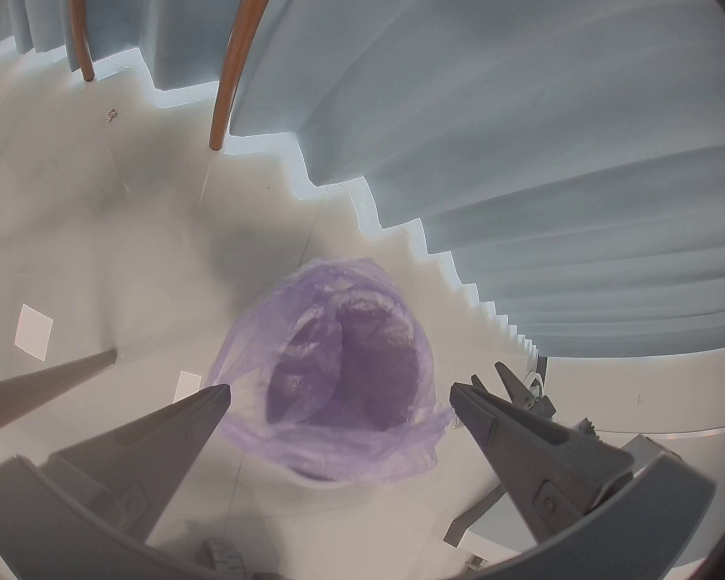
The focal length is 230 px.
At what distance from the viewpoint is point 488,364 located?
39.95 inches

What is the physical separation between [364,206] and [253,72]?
1.326 ft

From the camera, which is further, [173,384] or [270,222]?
[270,222]

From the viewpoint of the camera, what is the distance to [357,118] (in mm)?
310

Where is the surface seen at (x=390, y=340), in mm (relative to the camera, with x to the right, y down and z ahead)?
(36, 64, 296)

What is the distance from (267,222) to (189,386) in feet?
1.091

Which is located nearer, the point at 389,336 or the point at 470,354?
the point at 389,336

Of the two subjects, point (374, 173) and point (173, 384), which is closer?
point (173, 384)

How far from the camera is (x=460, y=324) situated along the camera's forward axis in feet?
2.797

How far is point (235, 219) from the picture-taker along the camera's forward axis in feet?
1.256

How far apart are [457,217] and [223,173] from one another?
22.08 inches

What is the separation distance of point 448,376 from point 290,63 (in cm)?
91.9

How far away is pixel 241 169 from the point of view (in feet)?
1.277

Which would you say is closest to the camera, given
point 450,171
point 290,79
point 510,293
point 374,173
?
point 290,79

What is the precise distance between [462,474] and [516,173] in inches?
47.03

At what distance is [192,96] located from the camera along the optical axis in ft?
1.023

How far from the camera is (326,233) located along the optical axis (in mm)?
509

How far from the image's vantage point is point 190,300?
33.0 cm

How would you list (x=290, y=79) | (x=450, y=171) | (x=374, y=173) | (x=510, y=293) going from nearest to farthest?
(x=290, y=79), (x=450, y=171), (x=374, y=173), (x=510, y=293)

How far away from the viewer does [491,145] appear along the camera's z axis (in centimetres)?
32.9

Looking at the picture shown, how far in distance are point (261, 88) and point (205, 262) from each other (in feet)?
0.986

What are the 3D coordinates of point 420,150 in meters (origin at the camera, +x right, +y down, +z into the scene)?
(0.117, -0.264, 0.402)

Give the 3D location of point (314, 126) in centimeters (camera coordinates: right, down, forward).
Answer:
(-8.4, -30.9, 37.5)
